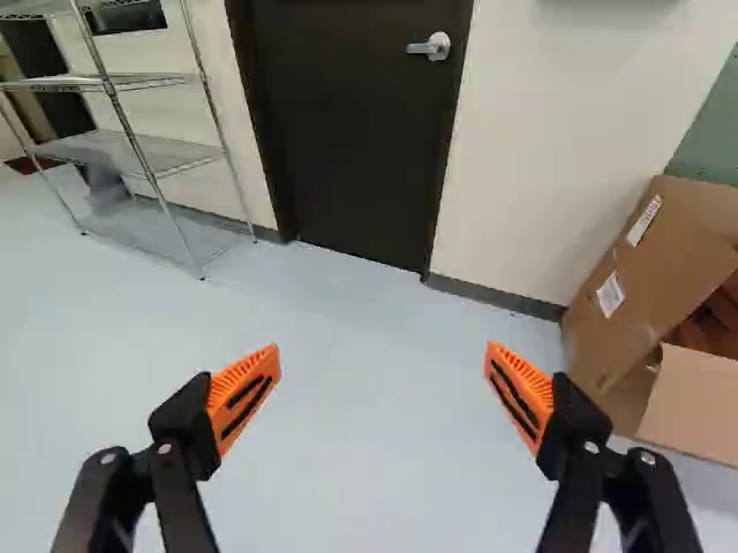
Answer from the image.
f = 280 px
the silver handle at (436, 48) z-depth	0.90 m
estimated 3D distance, the door at (358, 138) to the floor at (369, 311)	0.77 m
depth separation pixel (69, 506) to the floor at (369, 311)	1.21 m
pixel (676, 105) distance to camera	0.72 m
the door at (358, 138) depth	1.21 m
